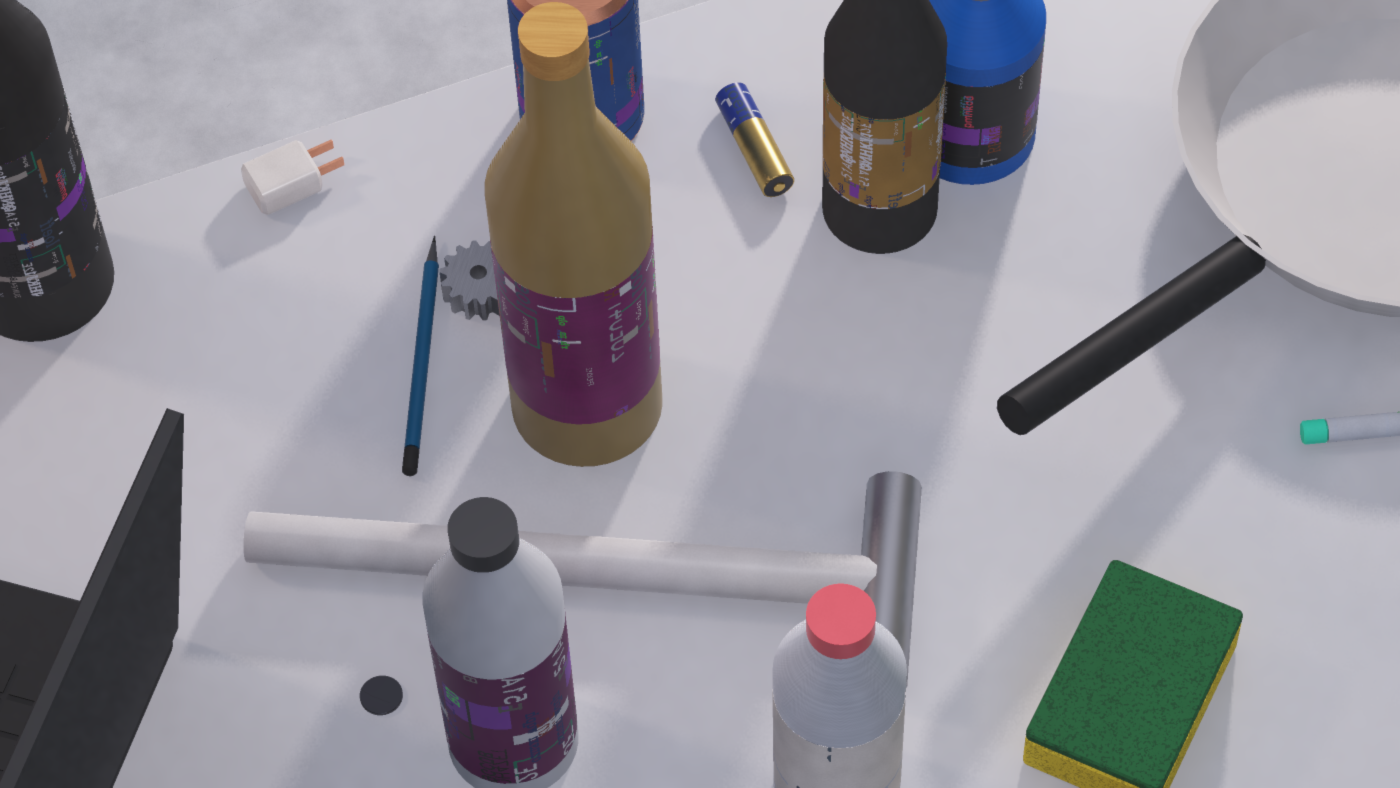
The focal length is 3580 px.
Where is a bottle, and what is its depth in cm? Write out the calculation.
Location: (573, 259)
Endpoints: (490, 239), (652, 228)
Size in the image = sqrt((652 - 490)^2 + (239 - 228)^2) = 162 px
True size: about 7.4 cm
Distance from the camera = focal length * true size / size in the image = 3580 * 7.4 / 162 = 163.5 cm
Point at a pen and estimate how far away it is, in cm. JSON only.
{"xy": [421, 363], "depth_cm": 180.2}
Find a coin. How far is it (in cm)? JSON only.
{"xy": [381, 695], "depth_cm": 170.8}
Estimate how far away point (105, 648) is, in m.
1.541
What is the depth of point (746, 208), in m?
1.858
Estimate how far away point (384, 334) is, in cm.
182.1
